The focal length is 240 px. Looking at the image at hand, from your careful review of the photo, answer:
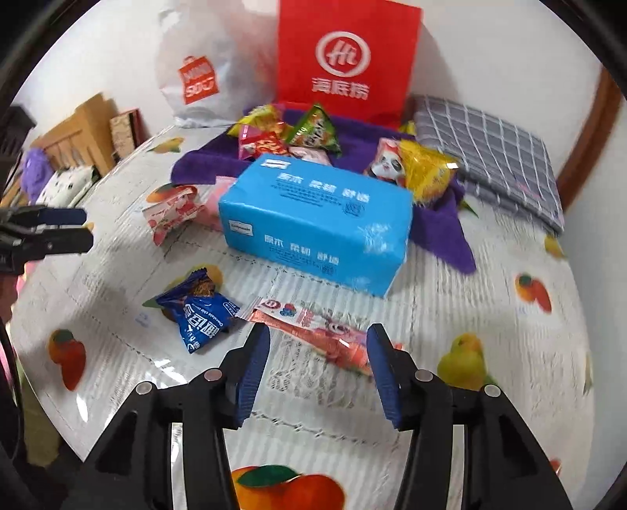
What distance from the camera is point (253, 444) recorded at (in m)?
0.127

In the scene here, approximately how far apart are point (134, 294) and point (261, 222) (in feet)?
0.475

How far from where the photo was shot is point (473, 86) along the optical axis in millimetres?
311

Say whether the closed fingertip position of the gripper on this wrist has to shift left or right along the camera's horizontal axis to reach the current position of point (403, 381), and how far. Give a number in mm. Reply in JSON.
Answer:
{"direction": "right", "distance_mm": 27}

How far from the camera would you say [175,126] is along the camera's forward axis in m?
0.419

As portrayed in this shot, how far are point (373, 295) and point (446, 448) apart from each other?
166 mm

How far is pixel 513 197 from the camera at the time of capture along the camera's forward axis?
27.8 centimetres

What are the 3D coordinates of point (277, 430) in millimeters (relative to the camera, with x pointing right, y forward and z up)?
(-28, 135, -110)

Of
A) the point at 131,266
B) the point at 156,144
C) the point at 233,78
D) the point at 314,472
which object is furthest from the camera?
the point at 156,144

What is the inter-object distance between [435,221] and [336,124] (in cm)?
26.1

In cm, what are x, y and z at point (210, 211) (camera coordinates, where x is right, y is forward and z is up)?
(-11.3, 22.8, 5.8)

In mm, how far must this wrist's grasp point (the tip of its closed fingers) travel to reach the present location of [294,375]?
53

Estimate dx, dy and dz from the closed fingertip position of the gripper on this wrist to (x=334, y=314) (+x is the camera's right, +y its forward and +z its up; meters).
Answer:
(0.012, 0.063, -0.001)

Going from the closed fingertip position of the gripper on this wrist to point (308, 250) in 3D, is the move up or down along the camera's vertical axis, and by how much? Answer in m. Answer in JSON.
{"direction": "up", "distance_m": 0.050}

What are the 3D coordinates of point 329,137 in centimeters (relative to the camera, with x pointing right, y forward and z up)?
(1.5, 30.4, 18.2)

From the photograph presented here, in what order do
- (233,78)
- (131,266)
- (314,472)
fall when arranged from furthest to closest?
(233,78) → (131,266) → (314,472)

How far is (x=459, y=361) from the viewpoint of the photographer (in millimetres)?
170

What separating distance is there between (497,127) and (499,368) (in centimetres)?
46.6

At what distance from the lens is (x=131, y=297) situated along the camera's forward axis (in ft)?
0.583

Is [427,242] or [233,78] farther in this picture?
[233,78]

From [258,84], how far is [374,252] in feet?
1.339

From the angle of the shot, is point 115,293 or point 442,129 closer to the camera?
point 115,293

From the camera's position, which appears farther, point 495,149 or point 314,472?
point 495,149

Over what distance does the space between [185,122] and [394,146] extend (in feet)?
1.461

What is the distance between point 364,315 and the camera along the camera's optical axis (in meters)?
0.193

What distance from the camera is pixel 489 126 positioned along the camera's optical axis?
33.7cm

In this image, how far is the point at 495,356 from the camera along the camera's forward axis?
17.2cm
